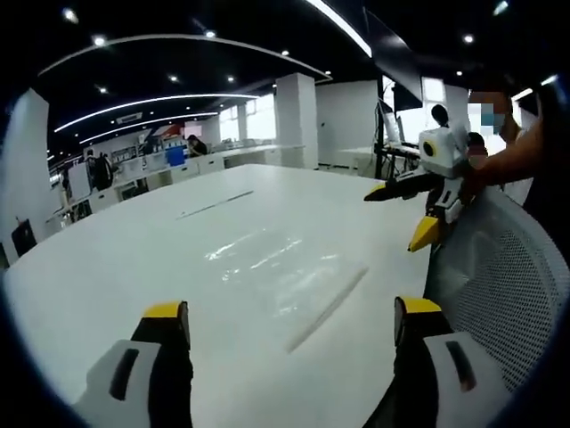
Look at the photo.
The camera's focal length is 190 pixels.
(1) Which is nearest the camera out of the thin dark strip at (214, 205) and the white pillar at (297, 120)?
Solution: The thin dark strip
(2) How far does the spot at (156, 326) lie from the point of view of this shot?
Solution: Around 6.0 centimeters
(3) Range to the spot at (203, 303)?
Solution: Around 22.1 centimeters
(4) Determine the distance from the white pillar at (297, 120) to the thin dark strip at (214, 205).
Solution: Around 471.3 centimeters
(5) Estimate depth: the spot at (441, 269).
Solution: Around 22.8 centimeters
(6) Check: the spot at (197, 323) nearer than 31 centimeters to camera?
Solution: Yes
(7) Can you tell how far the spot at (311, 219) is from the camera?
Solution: Around 45.0 centimeters
